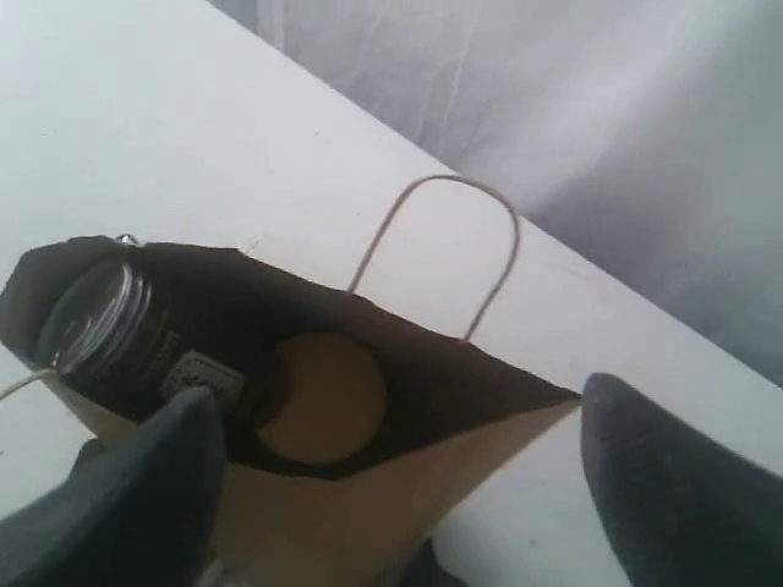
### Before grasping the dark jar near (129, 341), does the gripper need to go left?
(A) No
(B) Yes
B

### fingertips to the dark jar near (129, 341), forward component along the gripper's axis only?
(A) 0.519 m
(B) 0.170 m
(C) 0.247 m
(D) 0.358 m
B

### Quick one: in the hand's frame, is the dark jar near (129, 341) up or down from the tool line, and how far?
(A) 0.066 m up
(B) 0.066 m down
B

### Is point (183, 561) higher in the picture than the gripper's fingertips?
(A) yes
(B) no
B

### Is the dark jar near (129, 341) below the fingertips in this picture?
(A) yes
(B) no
B

